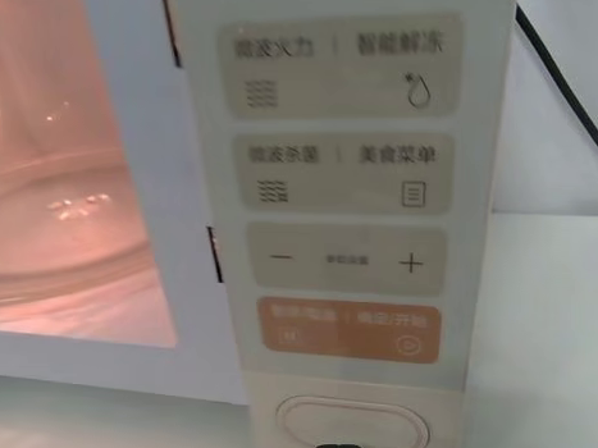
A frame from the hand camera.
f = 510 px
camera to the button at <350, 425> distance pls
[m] 0.187m from the camera.
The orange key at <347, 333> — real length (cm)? Somewhere around 5.8cm.
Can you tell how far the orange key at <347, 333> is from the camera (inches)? Roughly 6.4in.
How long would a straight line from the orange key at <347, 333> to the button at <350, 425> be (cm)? Approximately 4.4cm.
